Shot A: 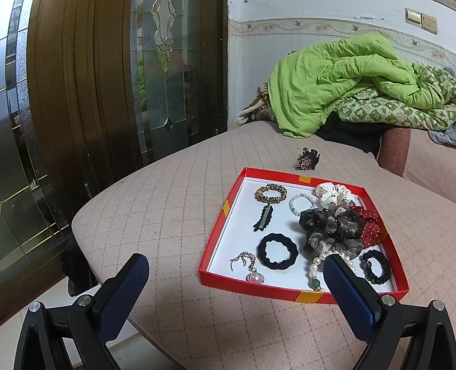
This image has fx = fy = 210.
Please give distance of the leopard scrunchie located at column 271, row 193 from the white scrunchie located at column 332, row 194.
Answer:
Around 11.6 cm, point to point.
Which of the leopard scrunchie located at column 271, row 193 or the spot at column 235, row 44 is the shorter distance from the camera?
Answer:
Going with the leopard scrunchie located at column 271, row 193.
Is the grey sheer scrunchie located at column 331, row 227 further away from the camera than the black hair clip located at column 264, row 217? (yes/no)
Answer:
No.
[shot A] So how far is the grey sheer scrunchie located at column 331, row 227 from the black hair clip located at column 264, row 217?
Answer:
~10.7 cm
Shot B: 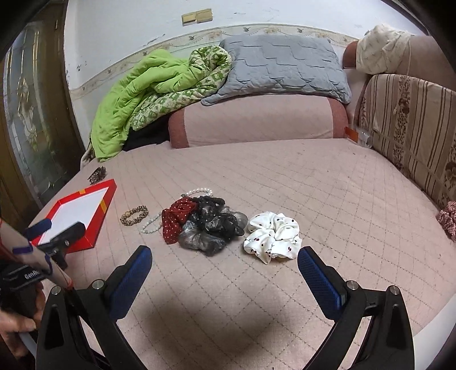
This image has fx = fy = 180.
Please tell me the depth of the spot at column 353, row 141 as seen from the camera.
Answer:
Its depth is about 55.2 cm.
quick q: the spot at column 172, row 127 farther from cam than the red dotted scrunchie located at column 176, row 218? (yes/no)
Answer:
Yes.
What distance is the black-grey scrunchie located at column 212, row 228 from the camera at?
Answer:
22.9 cm, roughly.
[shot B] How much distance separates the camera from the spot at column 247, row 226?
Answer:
It's 28.6 cm away.
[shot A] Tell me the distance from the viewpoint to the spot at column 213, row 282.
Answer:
Around 21.4 cm.
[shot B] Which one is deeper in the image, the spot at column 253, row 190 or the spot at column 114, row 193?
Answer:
Probably the spot at column 114, row 193.
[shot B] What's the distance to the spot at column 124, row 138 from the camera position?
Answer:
Roughly 73.6 cm.
